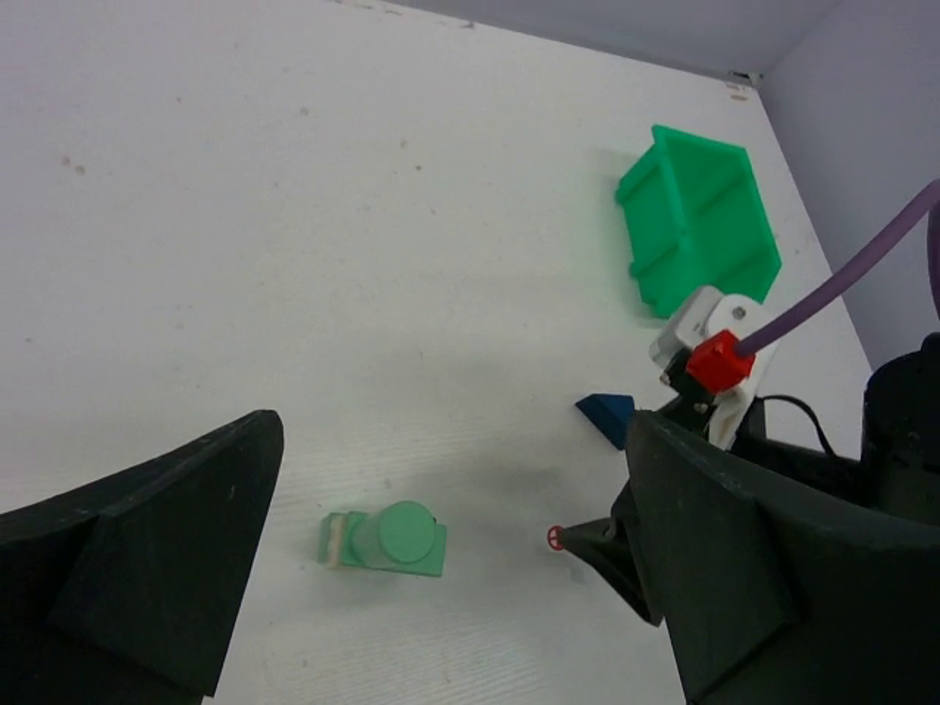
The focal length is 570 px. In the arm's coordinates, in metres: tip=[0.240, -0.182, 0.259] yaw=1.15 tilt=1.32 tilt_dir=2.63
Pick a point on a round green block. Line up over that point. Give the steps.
Round green block: pixel (392, 536)
Where the gripper would land: (321, 559)
Gap right in the picture ≈ 0.018 m
Gap up in the picture ≈ -0.002 m
Picture right, in the arm's axes = (cos(yaw), sin(yaw)) = (cos(1.15), sin(1.15)) = (0.408, 0.913)
Picture up, in the arm's axes = (-sin(yaw), cos(yaw)) = (-0.913, 0.408)
Move = gap right * picture right + gap up * picture up = 0.018 * (0.408, 0.913) + (-0.002) * (-0.913, 0.408) = (0.009, 0.016) m
Goal = tip + move = (0.240, -0.182) + (0.009, 0.016) = (0.249, -0.166) m
Distance to move = sqrt(0.009^2 + 0.016^2) = 0.018 m
Already lined up (within 0.02 m)? 0.018 < 0.02, so yes
